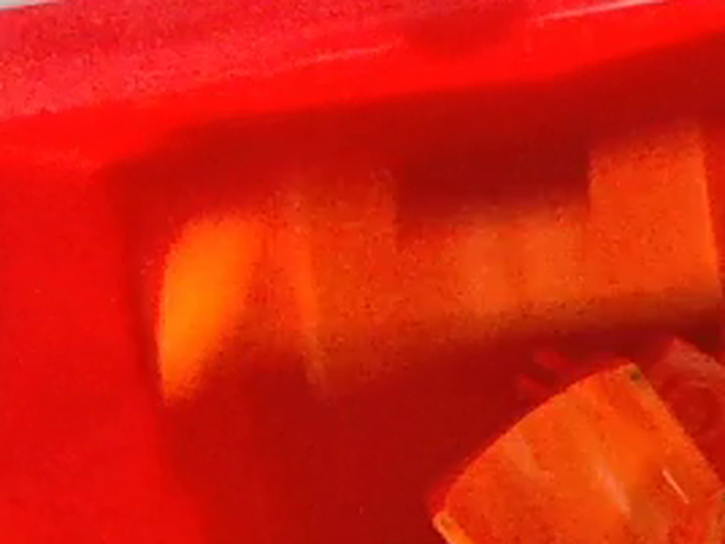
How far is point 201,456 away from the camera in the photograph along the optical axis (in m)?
0.152

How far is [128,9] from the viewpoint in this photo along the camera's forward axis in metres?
0.098

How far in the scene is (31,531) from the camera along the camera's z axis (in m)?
0.107

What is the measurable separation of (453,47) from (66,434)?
2.27 inches

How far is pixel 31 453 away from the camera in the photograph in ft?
0.361

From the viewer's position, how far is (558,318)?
0.153 meters

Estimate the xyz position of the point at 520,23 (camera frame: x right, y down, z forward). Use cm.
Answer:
(1.4, -2.2, 9.6)

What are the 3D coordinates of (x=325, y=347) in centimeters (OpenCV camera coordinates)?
(-0.5, 1.2, 16.5)

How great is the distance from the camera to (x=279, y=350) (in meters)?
0.164

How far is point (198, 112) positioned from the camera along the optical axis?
0.108 meters

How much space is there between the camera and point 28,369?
112mm

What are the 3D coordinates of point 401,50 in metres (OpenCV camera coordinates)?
(0.004, -0.020, 0.098)

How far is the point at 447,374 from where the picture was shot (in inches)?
6.40
